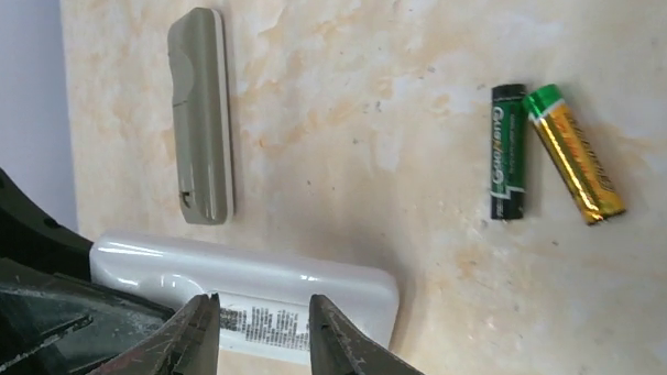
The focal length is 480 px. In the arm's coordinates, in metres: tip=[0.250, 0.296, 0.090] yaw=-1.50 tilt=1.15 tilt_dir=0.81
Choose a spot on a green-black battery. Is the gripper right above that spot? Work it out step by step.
Green-black battery: pixel (507, 114)
Spot straight below the gripper: (423, 275)
Error right in the image ≈ 0.038 m
Error up in the image ≈ 0.058 m
Image right, in the arm's axes = (cos(yaw), sin(yaw)) = (cos(-1.50), sin(-1.50)) = (0.071, -0.997)
Image up, in the arm's axes = (-sin(yaw), cos(yaw)) = (0.997, 0.071)
Move = error right * image right + error up * image up = 0.038 * (0.071, -0.997) + 0.058 * (0.997, 0.071) = (0.061, -0.034) m
New position = tip + move = (0.250, 0.296) + (0.061, -0.034) = (0.311, 0.262) m
Distance to move = sqrt(0.061^2 + (-0.034)^2) = 0.070 m
Lined up (within 0.02 m)? 0.070 >= 0.02, so no
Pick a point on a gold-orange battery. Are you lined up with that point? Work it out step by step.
Gold-orange battery: pixel (598, 201)
Spot straight below the gripper: (423, 275)
Error right in the image ≈ 0.065 m
Error up in the image ≈ 0.034 m
Image right, in the arm's axes = (cos(yaw), sin(yaw)) = (cos(-1.50), sin(-1.50)) = (0.071, -0.997)
Image up, in the arm's axes = (-sin(yaw), cos(yaw)) = (0.997, 0.071)
Move = error right * image right + error up * image up = 0.065 * (0.071, -0.997) + 0.034 * (0.997, 0.071) = (0.039, -0.062) m
New position = tip + move = (0.250, 0.296) + (0.039, -0.062) = (0.289, 0.234) m
Distance to move = sqrt(0.039^2 + (-0.062)^2) = 0.073 m
Lined up (within 0.02 m)? 0.073 >= 0.02, so no
